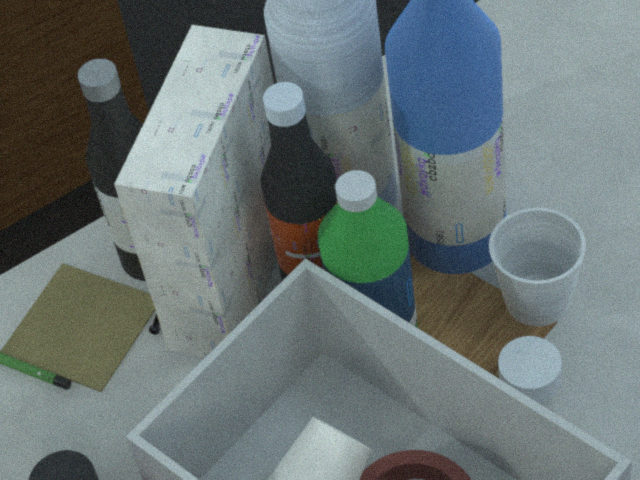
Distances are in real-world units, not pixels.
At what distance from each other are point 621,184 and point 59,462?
1.777 ft

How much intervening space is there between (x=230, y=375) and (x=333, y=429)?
0.331 ft

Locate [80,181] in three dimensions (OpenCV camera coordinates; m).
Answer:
(-0.406, -0.099, 2.739)

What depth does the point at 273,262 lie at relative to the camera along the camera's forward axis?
1.397 m

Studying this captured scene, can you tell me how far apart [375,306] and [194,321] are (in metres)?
0.172

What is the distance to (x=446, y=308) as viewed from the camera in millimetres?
1358

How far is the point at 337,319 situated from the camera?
1274 mm

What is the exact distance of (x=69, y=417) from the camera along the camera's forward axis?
1.333m

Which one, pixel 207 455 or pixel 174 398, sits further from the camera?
pixel 207 455

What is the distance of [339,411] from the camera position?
130.3 cm

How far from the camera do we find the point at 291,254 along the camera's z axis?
131.8 centimetres

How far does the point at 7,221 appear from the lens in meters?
2.699

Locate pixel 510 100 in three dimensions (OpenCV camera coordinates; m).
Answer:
(0.176, -0.129, 1.495)

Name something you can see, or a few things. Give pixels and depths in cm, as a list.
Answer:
- box (203, 189): 119.7 cm
- bottle (368, 245): 122.3 cm

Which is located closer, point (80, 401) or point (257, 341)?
point (257, 341)

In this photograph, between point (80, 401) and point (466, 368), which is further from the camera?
point (80, 401)

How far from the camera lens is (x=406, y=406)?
1297mm

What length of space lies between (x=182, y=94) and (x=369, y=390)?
285 millimetres
